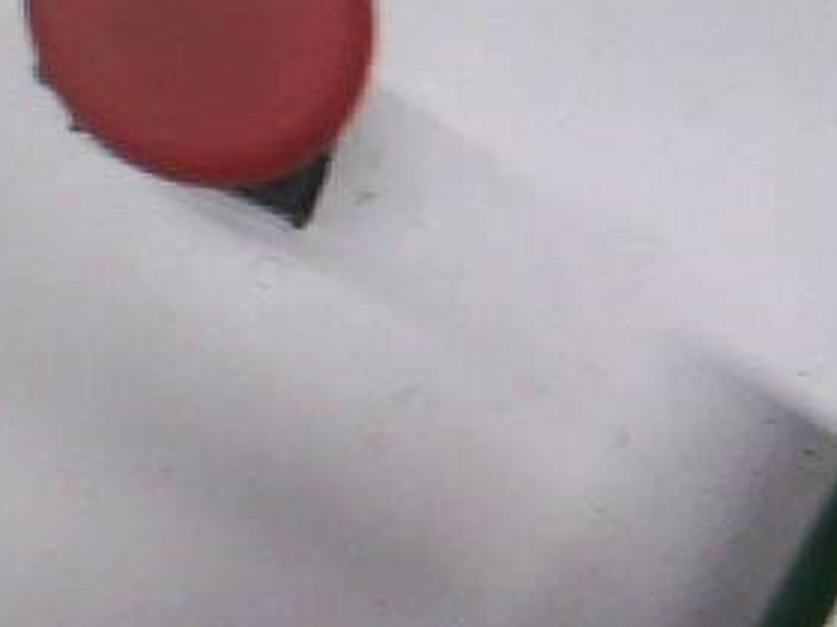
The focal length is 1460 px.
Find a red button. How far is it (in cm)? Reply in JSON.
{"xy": [198, 7], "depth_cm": 16.4}
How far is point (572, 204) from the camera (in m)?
0.25
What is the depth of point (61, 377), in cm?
23.8
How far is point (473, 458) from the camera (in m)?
0.25
